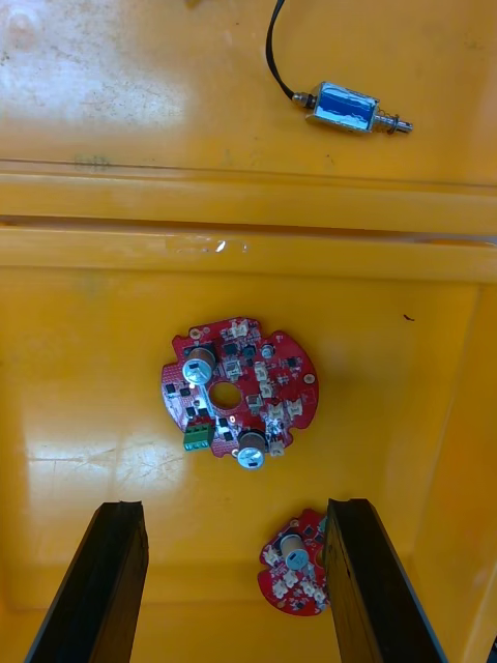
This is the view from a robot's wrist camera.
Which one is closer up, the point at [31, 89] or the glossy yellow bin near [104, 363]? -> The point at [31, 89]
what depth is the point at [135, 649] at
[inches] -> 11.3 in
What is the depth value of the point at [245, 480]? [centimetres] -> 27.2 cm
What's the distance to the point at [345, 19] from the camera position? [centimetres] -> 18.8 cm
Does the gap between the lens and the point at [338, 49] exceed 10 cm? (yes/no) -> Yes
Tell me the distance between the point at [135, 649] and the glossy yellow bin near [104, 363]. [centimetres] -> 21.6 cm
